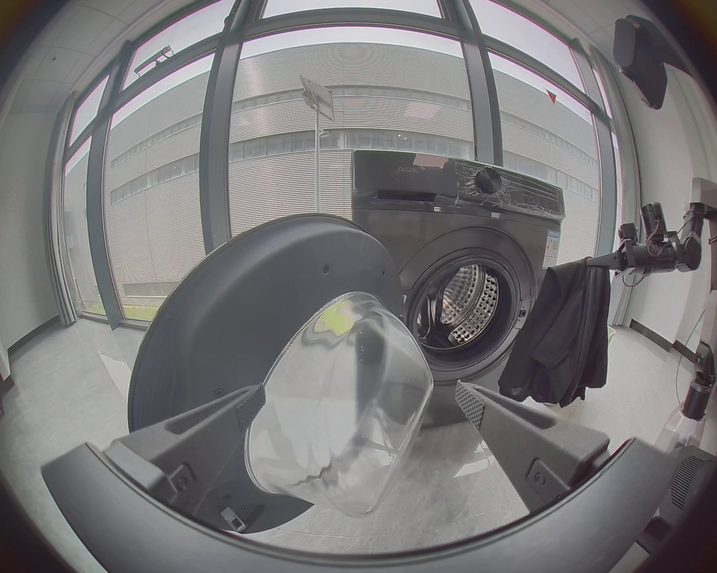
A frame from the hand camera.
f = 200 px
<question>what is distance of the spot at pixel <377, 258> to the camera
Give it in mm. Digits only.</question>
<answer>264</answer>
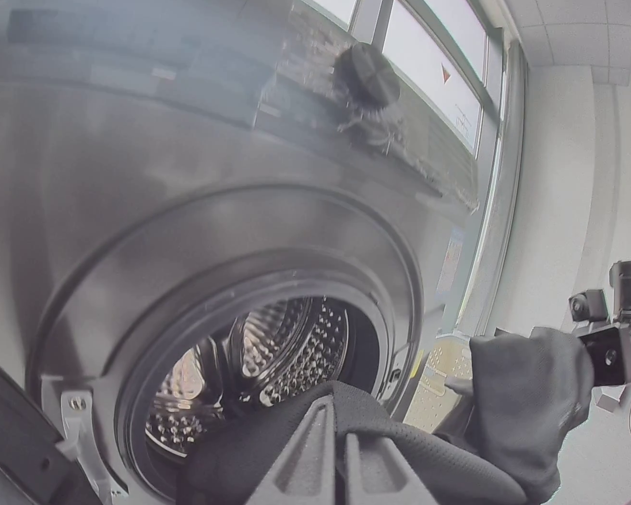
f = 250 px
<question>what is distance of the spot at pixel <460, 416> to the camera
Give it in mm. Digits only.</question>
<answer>511</answer>
